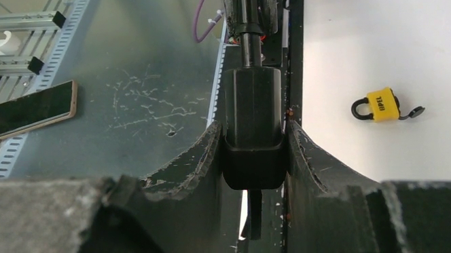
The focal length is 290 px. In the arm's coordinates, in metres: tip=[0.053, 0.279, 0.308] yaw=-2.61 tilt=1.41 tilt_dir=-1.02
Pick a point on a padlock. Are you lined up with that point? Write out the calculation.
Padlock: at (381, 100)
Where the gripper would land, going straight down: (255, 125)
Offset right in the picture: about 0.147 m
Offset up in the picture: about 0.144 m
Picture right, in the arm's axes = (cos(yaw), sin(yaw)) = (cos(-2.61), sin(-2.61)) = (-0.862, -0.507)
Picture up, in the arm's axes = (-sin(yaw), cos(yaw)) = (0.507, -0.862)
Move = offset right * picture right + offset up * picture up = 0.147 * (-0.862, -0.507) + 0.144 * (0.507, -0.862) = (-0.054, -0.199) m
Target = tip + move = (0.053, 0.279) + (-0.054, -0.199) = (-0.001, 0.080) m
Distance to move = sqrt((-0.054)^2 + (-0.199)^2) = 0.206 m
Lined up (within 0.02 m)? 0.206 >= 0.02, so no
